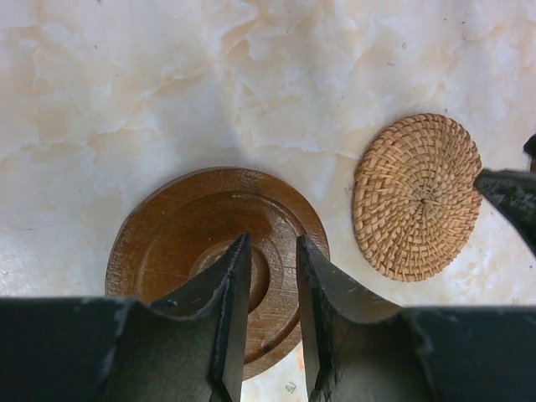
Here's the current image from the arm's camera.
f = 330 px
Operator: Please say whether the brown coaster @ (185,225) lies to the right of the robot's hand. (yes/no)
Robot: no
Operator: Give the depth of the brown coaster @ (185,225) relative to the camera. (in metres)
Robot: 0.146
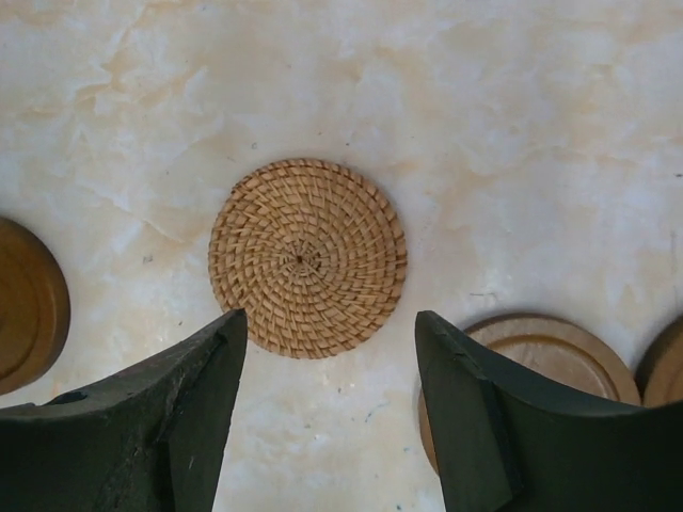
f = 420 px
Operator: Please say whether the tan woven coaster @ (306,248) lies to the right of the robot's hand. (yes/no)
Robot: no
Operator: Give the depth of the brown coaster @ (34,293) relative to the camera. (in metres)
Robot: 0.238
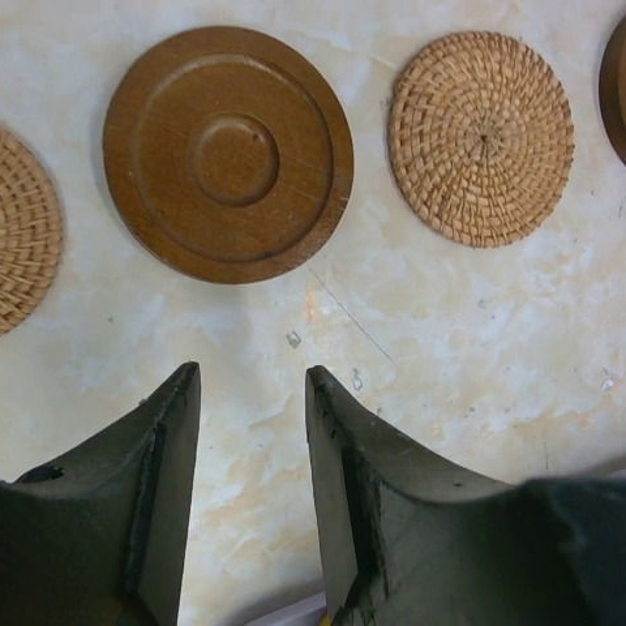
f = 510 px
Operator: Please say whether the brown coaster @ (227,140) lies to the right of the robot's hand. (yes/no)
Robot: no
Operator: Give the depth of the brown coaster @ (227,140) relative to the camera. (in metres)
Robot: 0.221
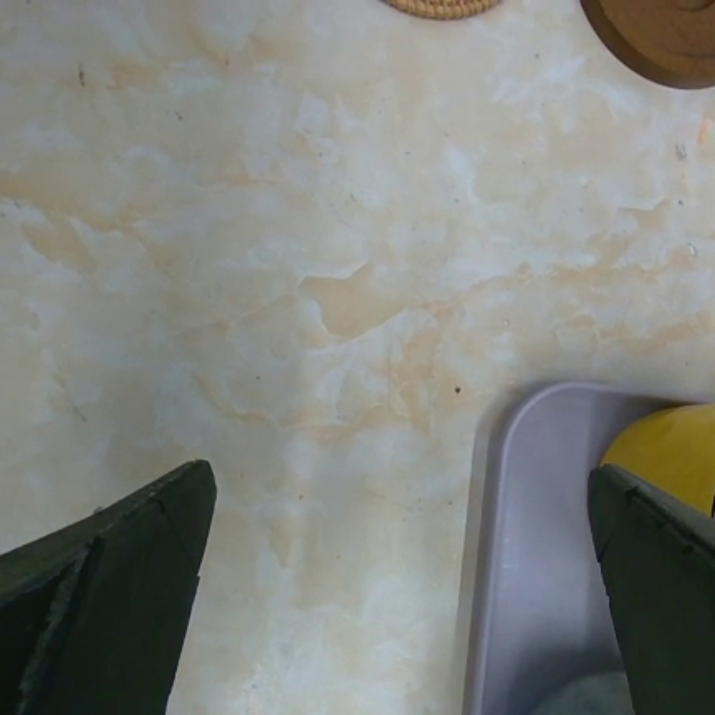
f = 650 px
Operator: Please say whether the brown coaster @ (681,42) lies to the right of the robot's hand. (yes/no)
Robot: yes
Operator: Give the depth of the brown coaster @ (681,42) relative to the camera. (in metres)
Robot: 0.299
